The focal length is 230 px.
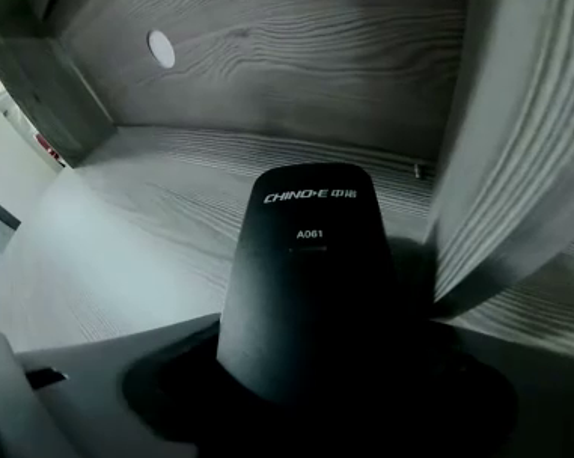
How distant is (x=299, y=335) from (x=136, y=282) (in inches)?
6.21

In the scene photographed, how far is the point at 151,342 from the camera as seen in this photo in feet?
0.269

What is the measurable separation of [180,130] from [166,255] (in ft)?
0.701

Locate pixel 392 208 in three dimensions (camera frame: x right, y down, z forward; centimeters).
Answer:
(7.3, -1.3, 14.8)

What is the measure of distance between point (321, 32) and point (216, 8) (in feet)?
0.308

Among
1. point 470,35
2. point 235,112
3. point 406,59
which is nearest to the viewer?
point 470,35

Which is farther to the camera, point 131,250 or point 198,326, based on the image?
point 131,250

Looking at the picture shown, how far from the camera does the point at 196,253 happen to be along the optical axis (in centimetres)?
17.4

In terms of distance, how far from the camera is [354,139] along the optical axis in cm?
18.0

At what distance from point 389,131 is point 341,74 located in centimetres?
5.8

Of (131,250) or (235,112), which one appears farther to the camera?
(235,112)

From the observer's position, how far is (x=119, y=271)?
0.187 meters

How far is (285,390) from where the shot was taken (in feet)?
0.249

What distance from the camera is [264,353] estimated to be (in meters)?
0.083

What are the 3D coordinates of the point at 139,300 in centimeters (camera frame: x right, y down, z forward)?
(-11.6, 5.7, 16.5)

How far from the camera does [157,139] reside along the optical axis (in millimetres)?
313

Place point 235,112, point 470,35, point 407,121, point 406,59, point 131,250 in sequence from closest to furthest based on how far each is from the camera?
1. point 470,35
2. point 406,59
3. point 407,121
4. point 131,250
5. point 235,112

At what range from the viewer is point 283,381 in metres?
0.078

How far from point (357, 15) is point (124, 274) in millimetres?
263

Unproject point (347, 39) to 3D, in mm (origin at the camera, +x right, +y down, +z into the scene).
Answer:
(36, -121, 114)

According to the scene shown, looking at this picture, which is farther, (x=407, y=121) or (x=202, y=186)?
(x=202, y=186)

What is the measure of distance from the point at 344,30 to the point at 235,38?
0.313 ft

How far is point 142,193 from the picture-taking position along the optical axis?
24.2cm
